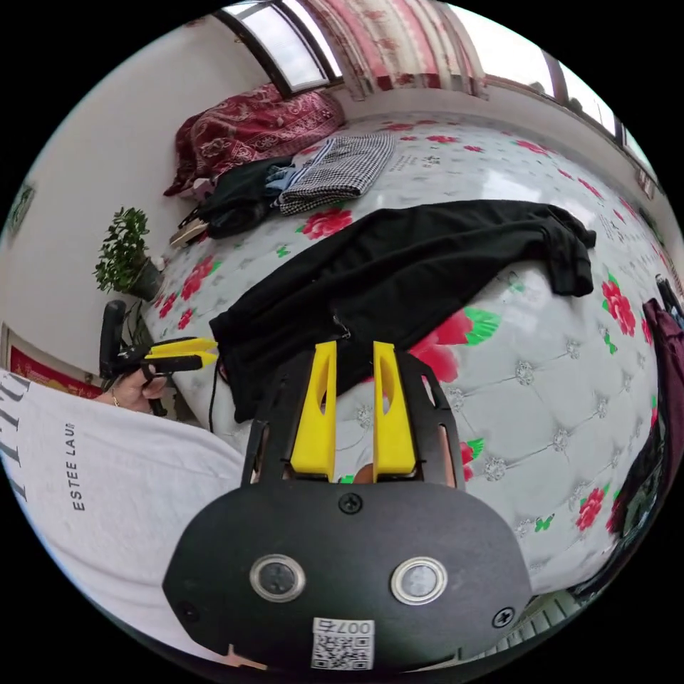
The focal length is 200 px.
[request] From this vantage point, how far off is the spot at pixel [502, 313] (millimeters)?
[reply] I'd say 243 mm.
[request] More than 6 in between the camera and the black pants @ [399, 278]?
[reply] Yes.
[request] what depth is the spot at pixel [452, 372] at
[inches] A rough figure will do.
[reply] I'd say 10 in.
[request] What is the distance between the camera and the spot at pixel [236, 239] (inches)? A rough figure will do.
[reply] The camera is 23 in from the spot at pixel [236, 239].
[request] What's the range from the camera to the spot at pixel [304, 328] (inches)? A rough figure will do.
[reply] 13 in.
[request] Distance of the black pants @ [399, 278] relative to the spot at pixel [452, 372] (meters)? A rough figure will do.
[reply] I'd say 0.16 m.
